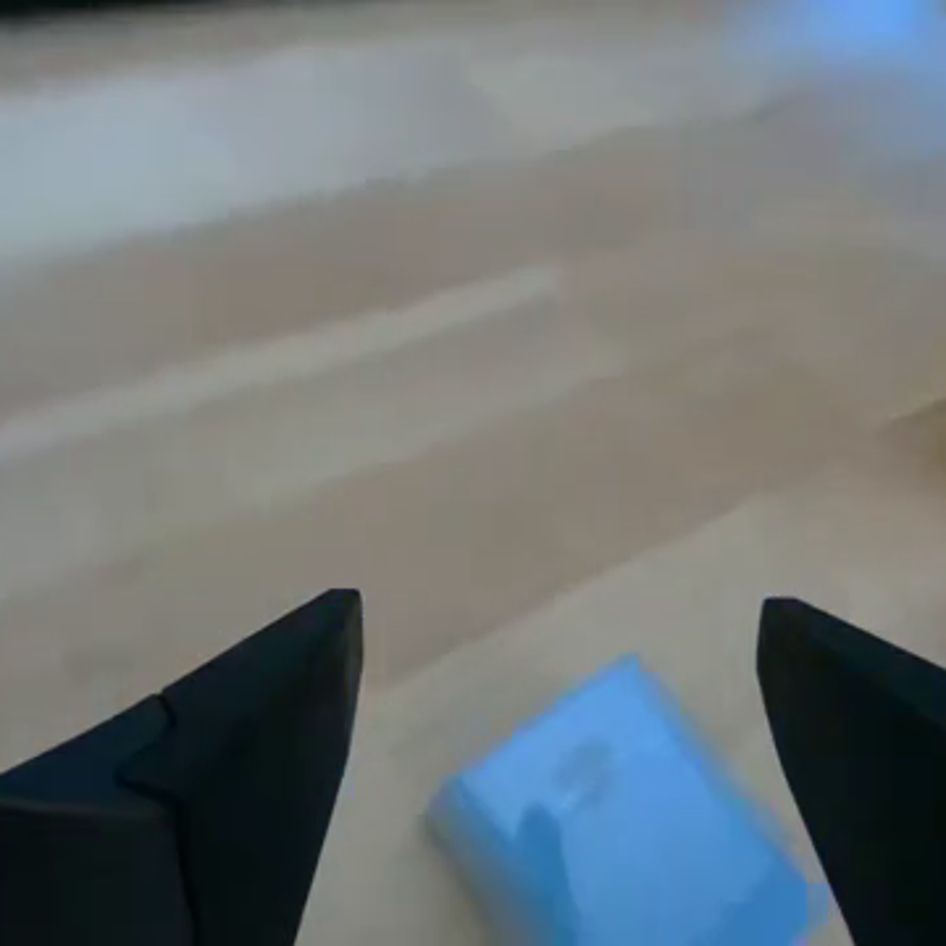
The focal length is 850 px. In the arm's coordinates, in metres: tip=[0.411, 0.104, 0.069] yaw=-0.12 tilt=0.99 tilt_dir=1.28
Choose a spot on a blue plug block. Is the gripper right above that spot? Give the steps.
Blue plug block: pixel (616, 821)
Spot straight below the gripper: (433, 787)
Error right in the image ≈ 0.026 m
Error up in the image ≈ -0.011 m
Image right, in the arm's axes = (cos(yaw), sin(yaw)) = (cos(-0.12), sin(-0.12)) = (0.993, -0.120)
Image up, in the arm's axes = (-sin(yaw), cos(yaw)) = (0.120, 0.993)
Move = error right × image right + error up × image up = 0.026 × (0.993, -0.120) + (-0.011) × (0.120, 0.993) = (0.024, -0.014) m
Goal = tip + move = (0.411, 0.104) + (0.024, -0.014) = (0.435, 0.090) m
Length of the move = √(0.024² + (-0.014)²) = 0.028 m
Lined up (within 0.02 m)? 0.028 ≥ 0.02, so no
